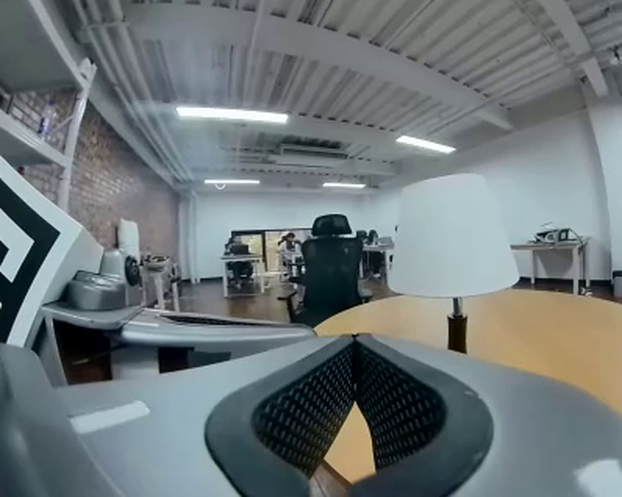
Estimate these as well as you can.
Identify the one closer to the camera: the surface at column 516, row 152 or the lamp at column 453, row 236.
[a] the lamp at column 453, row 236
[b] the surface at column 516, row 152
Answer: [a]
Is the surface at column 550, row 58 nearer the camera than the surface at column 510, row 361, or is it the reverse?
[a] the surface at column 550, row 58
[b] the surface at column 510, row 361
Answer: [b]
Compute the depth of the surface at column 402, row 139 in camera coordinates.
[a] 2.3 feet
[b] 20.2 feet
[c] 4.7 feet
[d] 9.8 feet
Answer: [d]
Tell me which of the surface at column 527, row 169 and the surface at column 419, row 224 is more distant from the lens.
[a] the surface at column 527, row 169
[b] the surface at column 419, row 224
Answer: [a]
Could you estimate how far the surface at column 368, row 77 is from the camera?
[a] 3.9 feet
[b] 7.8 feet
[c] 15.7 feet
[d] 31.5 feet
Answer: [b]
